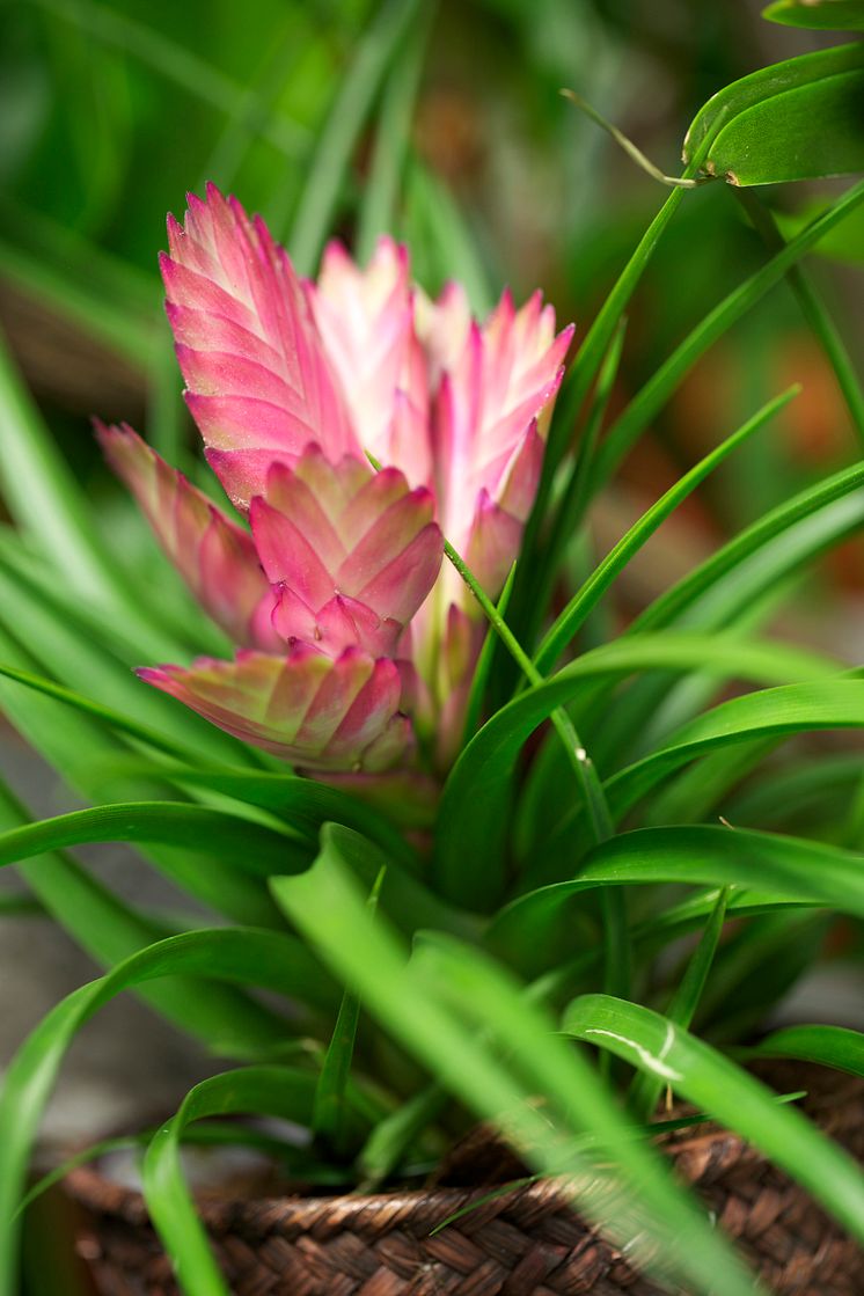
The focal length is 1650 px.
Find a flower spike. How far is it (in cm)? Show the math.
Position in the image: (249, 345)
Endpoints: (207, 187), (283, 461)
Size in the image = √((283 - 207)² + (461 - 187)²) = 284 px
Physical size ≈ 8.0 cm
Distance = focal length × physical size / size in the image = 1650 × 8.0 / 284 = 46.5 cm
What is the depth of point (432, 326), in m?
0.563
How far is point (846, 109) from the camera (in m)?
0.477
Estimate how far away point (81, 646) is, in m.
0.574
